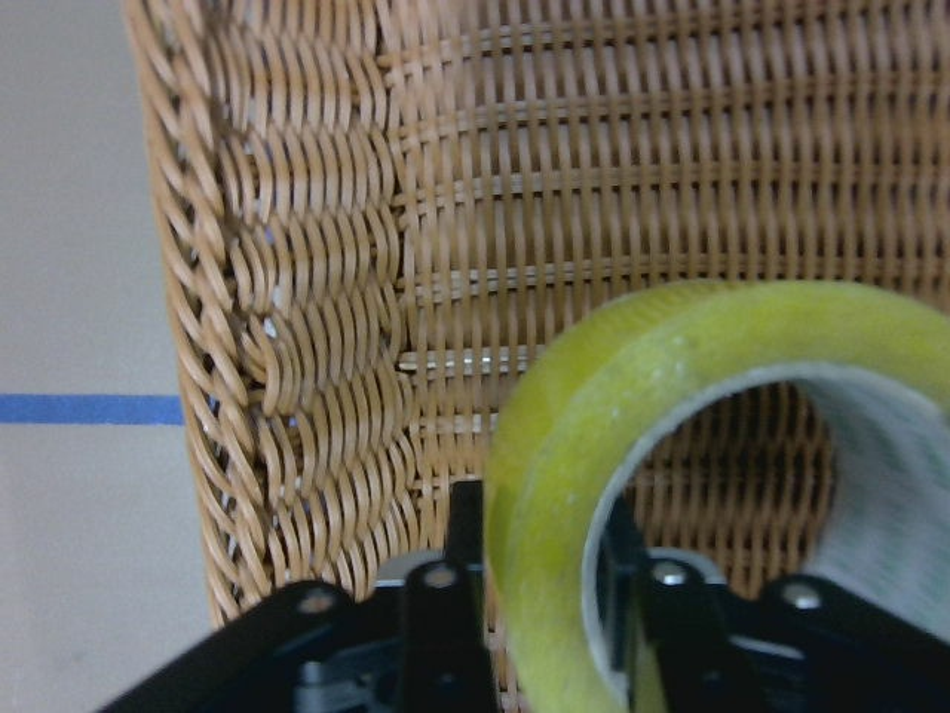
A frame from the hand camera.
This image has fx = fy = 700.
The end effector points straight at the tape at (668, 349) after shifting 23 mm to the right and 45 mm up.
